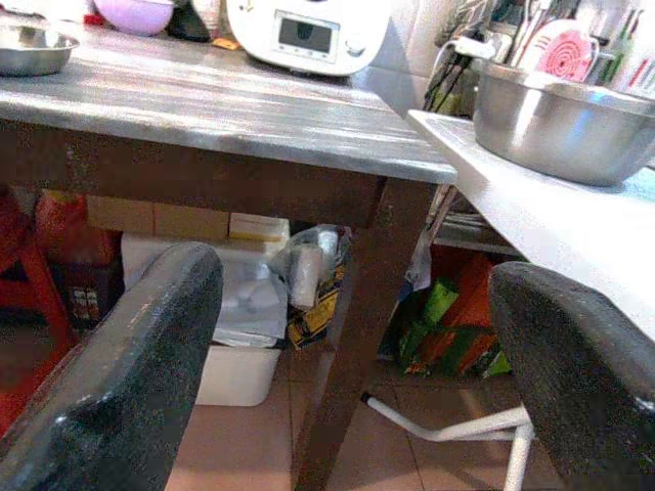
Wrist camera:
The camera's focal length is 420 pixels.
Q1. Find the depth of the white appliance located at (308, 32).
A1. It's roughly 71.3 centimeters from the lens.

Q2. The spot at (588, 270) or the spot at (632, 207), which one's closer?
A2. That's the spot at (588, 270).

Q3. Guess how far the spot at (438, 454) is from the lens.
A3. 93.3 centimeters from the camera.

